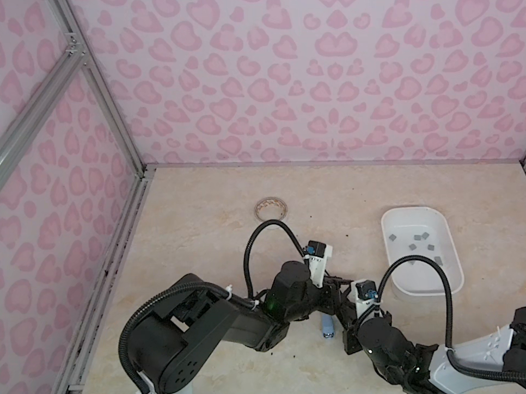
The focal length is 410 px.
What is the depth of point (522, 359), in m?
0.474
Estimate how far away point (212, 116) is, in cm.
113.6
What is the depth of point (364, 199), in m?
1.141
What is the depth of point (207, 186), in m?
1.193
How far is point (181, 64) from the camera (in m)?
1.016
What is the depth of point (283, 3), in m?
0.916
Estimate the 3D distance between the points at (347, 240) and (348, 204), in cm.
11.9
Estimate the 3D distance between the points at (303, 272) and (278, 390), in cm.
27.0
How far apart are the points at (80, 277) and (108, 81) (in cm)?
49.5
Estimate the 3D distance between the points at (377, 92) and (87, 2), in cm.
70.7
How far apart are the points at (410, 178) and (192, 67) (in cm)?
67.6
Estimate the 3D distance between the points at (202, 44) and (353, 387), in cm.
84.7
